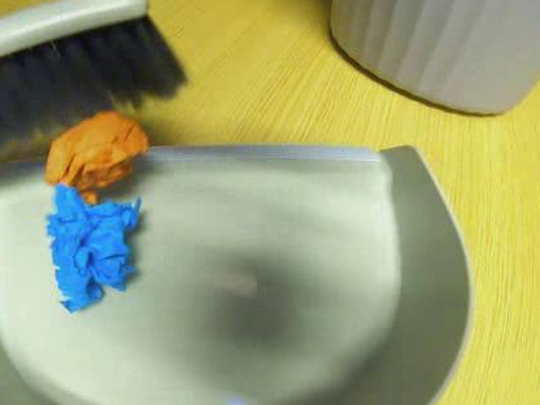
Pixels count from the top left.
farther item, pixel [264, 230] vs pixel [448, 11]: pixel [448, 11]
pixel [325, 88] distance from viewpoint (cm): 30.5
pixel [325, 88] → pixel [355, 99] length (cm): 2.4
